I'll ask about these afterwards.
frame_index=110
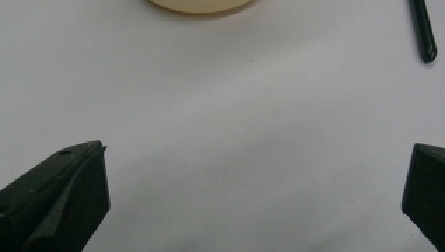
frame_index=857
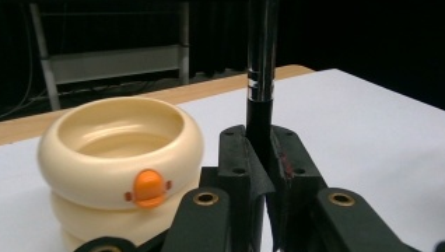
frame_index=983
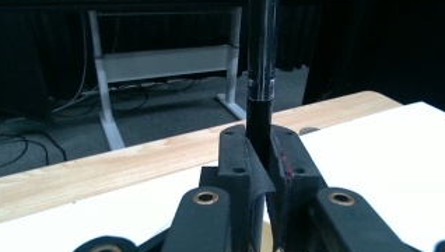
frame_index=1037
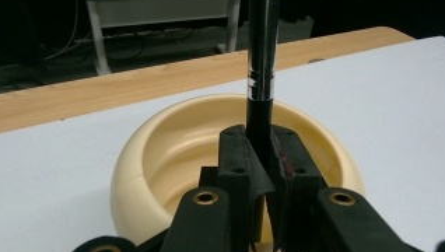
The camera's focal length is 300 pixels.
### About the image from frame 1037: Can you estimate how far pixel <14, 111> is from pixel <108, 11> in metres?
1.317

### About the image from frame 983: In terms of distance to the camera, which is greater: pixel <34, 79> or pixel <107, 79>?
pixel <107, 79>

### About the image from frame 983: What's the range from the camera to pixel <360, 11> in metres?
1.294

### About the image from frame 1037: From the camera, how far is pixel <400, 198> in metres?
0.237

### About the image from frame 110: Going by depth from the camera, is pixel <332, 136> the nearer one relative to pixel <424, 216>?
nope

